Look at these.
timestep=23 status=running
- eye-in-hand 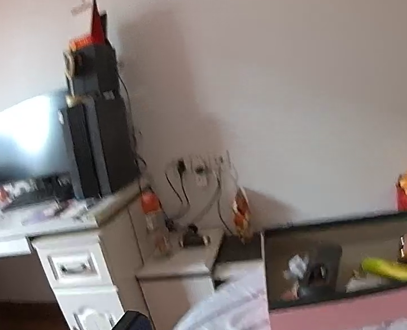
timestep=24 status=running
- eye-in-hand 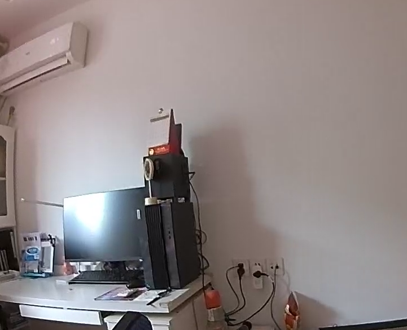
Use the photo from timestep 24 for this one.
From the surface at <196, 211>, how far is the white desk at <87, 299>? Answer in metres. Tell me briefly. Somewhere around 0.70 m.
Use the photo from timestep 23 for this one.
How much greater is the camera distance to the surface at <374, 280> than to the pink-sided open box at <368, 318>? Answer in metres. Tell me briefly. 0.06 m, approximately.
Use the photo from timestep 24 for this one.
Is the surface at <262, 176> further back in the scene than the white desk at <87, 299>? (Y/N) Y.
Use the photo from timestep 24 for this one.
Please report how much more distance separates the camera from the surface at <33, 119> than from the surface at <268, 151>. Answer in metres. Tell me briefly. Looks like 0.58 m.
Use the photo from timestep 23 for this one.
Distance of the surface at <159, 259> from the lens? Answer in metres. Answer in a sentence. It's about 1.35 m away.
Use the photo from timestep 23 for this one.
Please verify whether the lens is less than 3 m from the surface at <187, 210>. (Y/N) Y.
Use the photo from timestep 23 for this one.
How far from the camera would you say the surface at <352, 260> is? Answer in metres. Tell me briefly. Somewhere near 0.51 m.
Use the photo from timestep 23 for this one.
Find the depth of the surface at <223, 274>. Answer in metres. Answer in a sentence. The camera is 1.21 m from the surface at <223, 274>.
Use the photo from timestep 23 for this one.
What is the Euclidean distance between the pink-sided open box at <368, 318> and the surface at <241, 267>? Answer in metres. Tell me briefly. About 0.91 m apart.
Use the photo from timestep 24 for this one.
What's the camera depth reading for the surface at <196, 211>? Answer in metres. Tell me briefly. Approximately 1.77 m.
